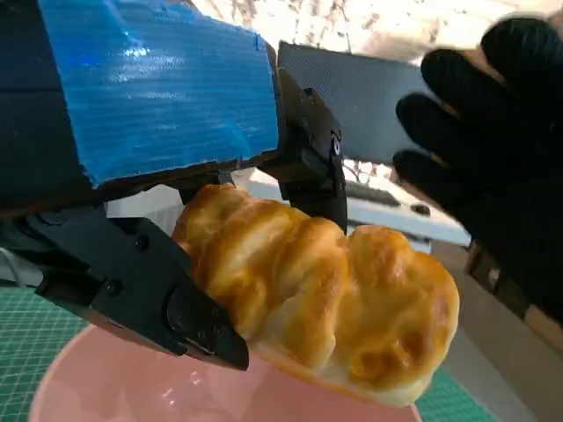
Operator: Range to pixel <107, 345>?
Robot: 20cm
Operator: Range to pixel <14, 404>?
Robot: 24cm
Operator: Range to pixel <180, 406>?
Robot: 25cm
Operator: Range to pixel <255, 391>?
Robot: 27cm
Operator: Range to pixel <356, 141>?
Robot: 119cm
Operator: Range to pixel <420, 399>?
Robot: 34cm
